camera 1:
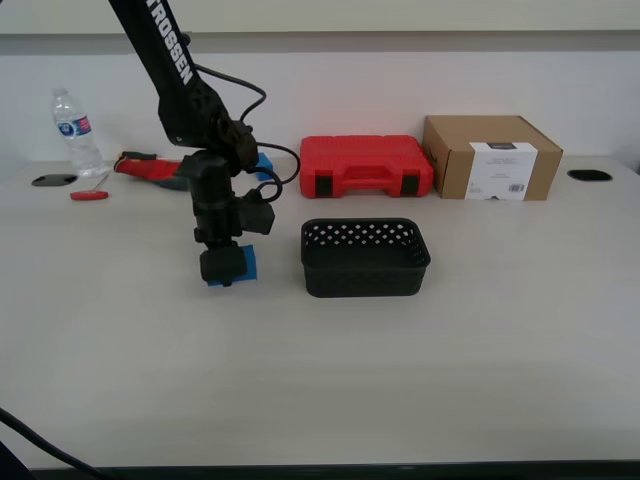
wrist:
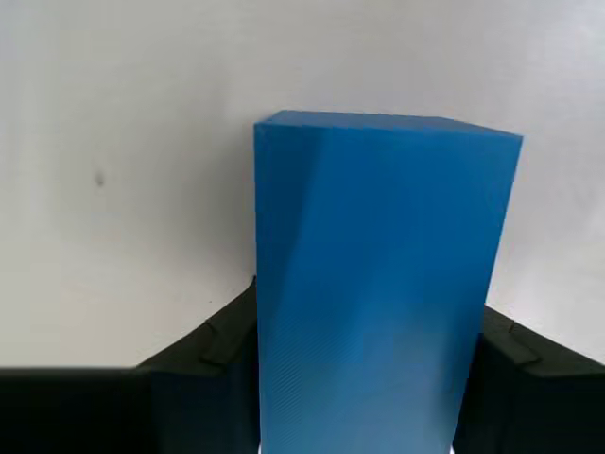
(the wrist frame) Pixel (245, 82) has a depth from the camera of 13 cm.
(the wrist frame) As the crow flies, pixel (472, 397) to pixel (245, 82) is 11 cm.
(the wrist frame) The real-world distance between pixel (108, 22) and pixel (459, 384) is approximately 15 cm.
